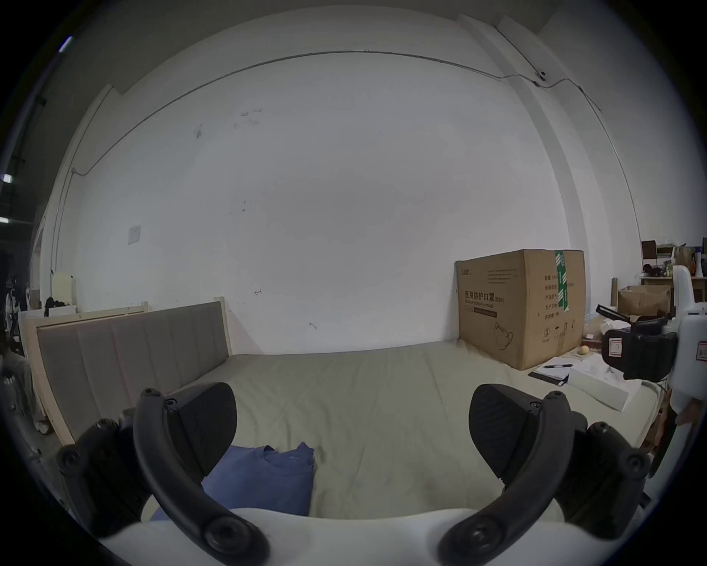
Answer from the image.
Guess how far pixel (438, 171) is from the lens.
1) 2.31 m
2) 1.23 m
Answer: 2) 1.23 m
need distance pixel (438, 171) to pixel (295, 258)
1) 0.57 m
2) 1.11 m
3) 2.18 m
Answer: 2) 1.11 m
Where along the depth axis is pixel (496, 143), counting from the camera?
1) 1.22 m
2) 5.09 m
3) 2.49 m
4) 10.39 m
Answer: 1) 1.22 m
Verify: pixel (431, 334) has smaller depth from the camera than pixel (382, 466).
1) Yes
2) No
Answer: 2) No
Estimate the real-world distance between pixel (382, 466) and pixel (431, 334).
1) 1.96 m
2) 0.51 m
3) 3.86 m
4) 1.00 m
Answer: 4) 1.00 m
